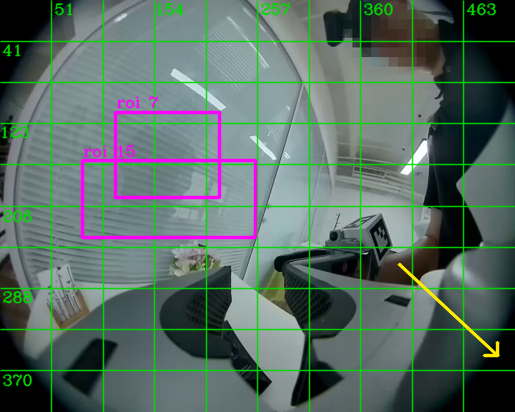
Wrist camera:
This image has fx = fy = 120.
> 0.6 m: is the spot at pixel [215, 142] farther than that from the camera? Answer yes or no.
no
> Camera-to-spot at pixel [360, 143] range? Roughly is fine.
2.0 m
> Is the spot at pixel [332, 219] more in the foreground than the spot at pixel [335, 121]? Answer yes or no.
no
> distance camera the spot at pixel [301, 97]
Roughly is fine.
0.8 m
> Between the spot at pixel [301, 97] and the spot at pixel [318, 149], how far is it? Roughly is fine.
0.7 m
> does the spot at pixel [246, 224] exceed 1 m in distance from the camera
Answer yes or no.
no
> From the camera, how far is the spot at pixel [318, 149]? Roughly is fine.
1.4 m
